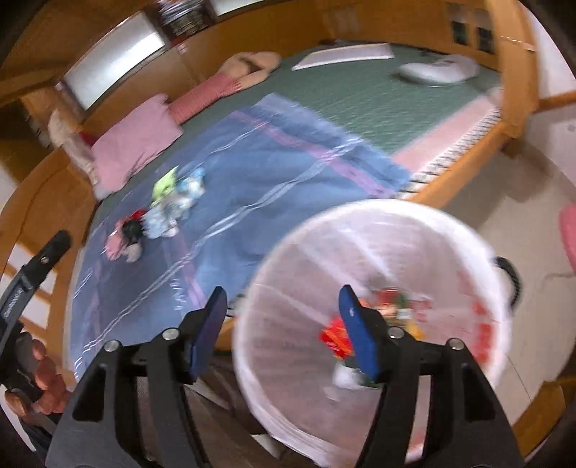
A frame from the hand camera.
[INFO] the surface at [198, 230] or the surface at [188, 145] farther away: the surface at [188, 145]
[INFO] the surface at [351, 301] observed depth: 9.8 cm
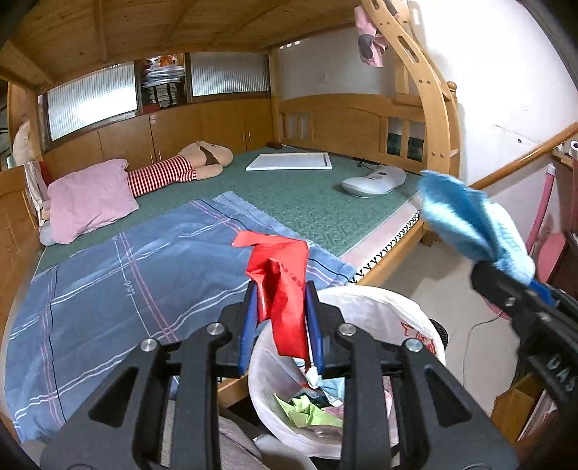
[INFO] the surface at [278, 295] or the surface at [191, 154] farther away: the surface at [191, 154]
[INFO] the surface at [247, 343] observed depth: 7.9 cm
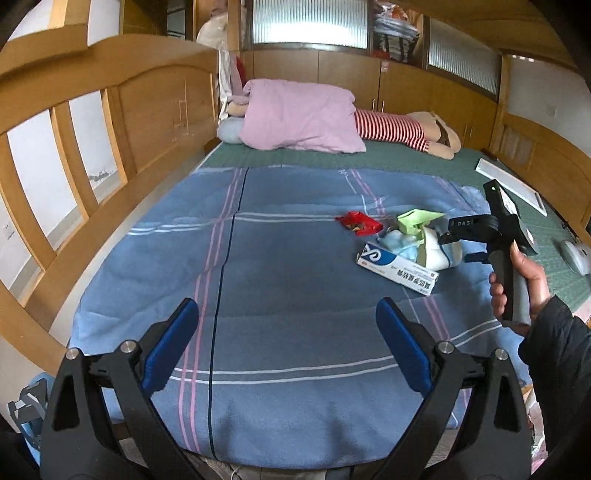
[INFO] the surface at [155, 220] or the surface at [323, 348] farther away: the surface at [155, 220]
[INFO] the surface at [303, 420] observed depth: 18.7 cm
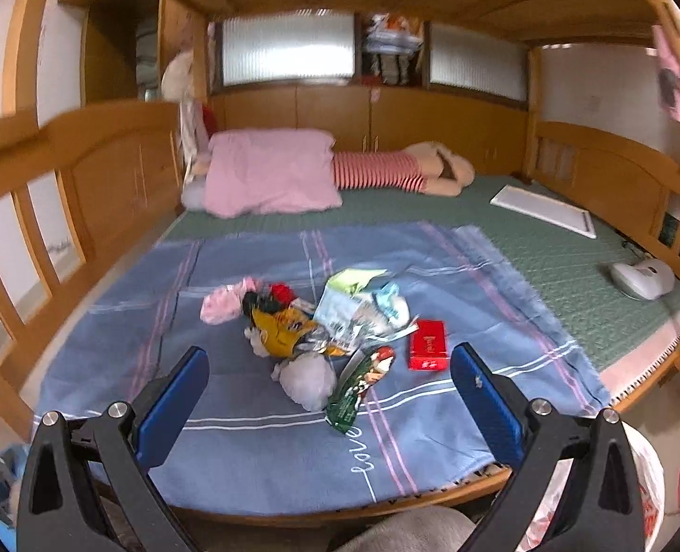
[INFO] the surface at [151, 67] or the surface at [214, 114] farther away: the surface at [151, 67]
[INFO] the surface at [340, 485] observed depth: 26.1 cm
